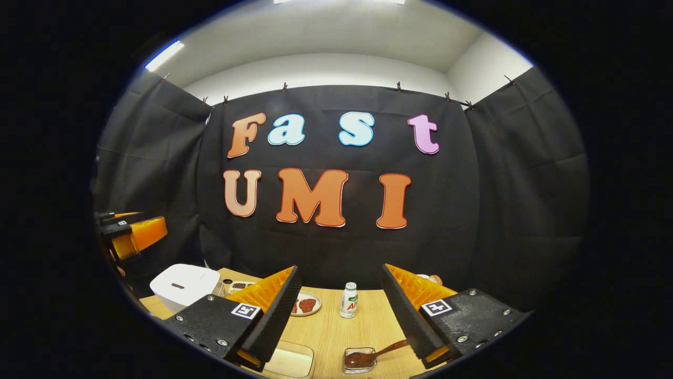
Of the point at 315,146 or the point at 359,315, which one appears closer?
the point at 359,315

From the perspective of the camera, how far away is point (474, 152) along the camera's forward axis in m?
0.755

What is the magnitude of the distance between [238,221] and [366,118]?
0.988 meters

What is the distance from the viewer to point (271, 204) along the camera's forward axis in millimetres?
842

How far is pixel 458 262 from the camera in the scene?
701mm

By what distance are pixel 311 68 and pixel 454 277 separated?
1888mm

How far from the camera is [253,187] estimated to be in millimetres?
855

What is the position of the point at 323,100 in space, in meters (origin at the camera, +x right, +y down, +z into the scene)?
(-0.085, -0.615, 0.861)

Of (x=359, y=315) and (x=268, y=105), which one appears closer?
(x=359, y=315)

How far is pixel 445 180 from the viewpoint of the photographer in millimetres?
772

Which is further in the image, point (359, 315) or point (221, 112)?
point (221, 112)

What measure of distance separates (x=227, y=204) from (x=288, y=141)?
0.569m

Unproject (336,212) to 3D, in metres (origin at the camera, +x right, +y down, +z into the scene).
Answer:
(-0.006, 0.108, 0.809)

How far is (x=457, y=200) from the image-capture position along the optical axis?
29.52 inches

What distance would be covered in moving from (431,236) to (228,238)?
1171 millimetres

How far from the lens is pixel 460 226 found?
73.0 cm

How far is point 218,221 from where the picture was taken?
862mm

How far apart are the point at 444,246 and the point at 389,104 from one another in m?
0.961

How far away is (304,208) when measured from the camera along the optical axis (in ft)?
2.706

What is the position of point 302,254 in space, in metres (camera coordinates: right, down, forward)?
(-0.188, 0.367, 0.815)

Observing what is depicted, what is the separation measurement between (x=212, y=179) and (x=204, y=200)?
0.167m
